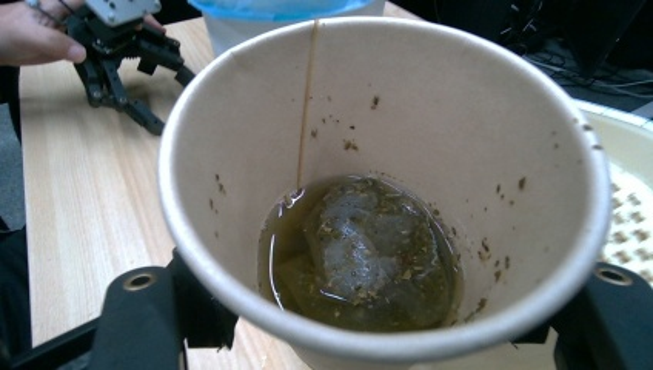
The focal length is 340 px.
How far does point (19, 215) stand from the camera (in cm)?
114.0

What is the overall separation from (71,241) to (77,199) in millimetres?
48

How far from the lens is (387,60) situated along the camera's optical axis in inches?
3.88

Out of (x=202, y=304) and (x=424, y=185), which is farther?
(x=424, y=185)

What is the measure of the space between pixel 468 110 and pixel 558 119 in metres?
0.025

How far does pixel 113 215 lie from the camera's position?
11.78 inches

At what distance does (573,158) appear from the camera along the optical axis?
0.217ft

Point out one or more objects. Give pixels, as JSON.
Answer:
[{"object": "cup", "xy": [385, 191]}, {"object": "soggy teabag", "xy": [362, 252]}]

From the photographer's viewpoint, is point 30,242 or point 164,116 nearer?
point 30,242

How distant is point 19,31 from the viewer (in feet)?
1.005

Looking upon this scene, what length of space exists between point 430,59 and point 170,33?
22.45 inches

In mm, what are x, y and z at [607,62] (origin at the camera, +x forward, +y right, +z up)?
(1759, 1490, 647)

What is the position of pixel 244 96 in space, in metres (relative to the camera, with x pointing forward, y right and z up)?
(0.090, -0.022, 0.024)

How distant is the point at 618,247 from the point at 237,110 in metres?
0.183

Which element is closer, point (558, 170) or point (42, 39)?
point (558, 170)

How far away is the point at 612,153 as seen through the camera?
194mm

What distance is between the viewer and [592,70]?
4.844ft

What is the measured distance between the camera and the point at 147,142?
36.5cm
